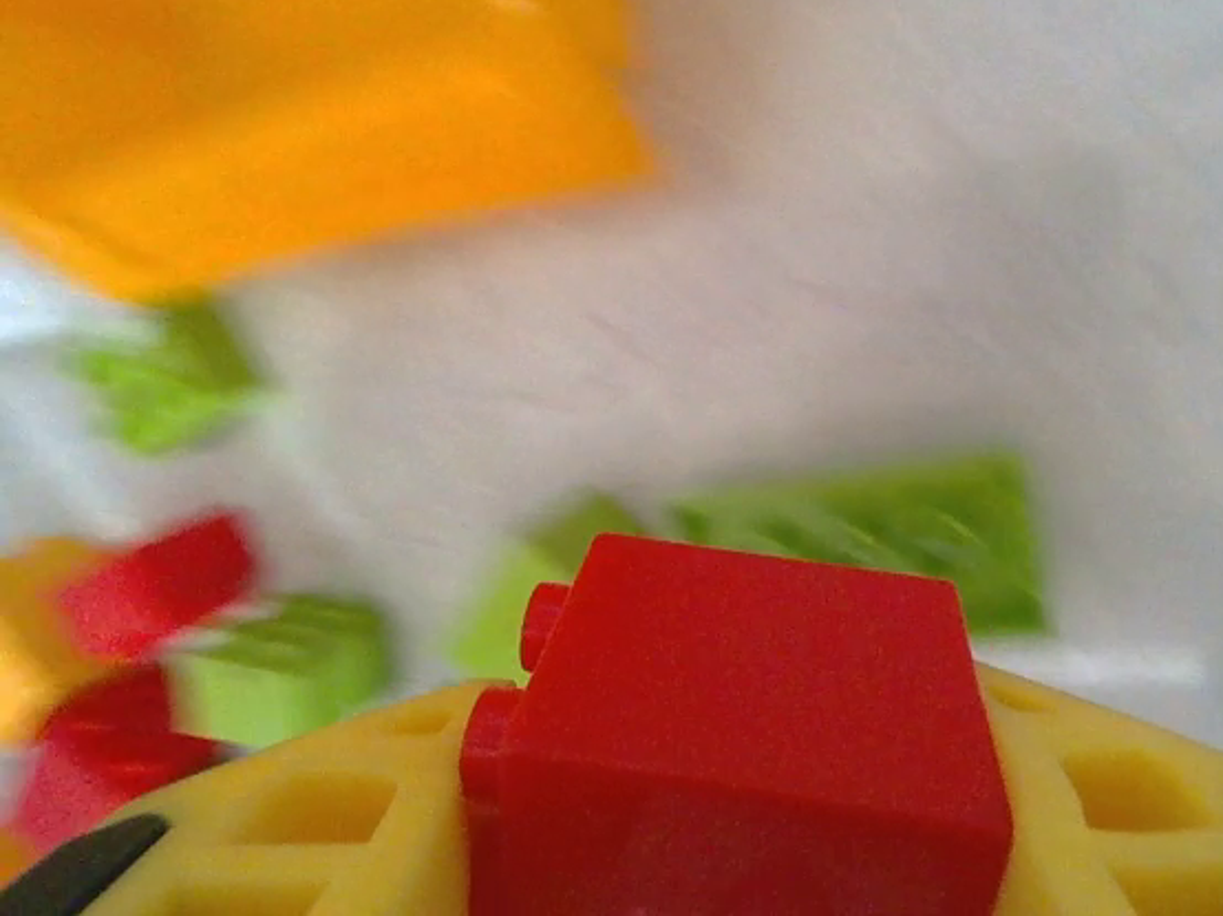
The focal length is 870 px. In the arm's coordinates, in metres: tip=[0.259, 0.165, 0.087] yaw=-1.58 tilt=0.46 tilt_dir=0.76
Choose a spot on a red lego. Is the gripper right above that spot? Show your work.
Red lego: at (740, 705)
Going straight down, the gripper lands at: (829, 534)
Offset right in the image: about 0.011 m, after correcting for the viewing angle (in raw pixels, the point is left of the landing spot)
Offset up in the image: about 0.016 m, after correcting for the viewing angle (in raw pixels, the point is below the landing spot)
Image right, in the arm's axes = (cos(yaw), sin(yaw)) = (cos(-1.58), sin(-1.58)) = (-0.009, -1.000)
Image up, in the arm's axes = (-sin(yaw), cos(yaw)) = (1.000, -0.009)
Move = offset right * image right + offset up * image up = 0.011 * (-0.009, -1.000) + 0.016 * (1.000, -0.009) = (0.016, -0.011) m
Target = tip + move = (0.259, 0.165) + (0.016, -0.011) = (0.275, 0.154) m
Distance to move = sqrt(0.016^2 + (-0.011)^2) = 0.019 m
Lined up (within 0.02 m)? 0.019 < 0.02, so yes
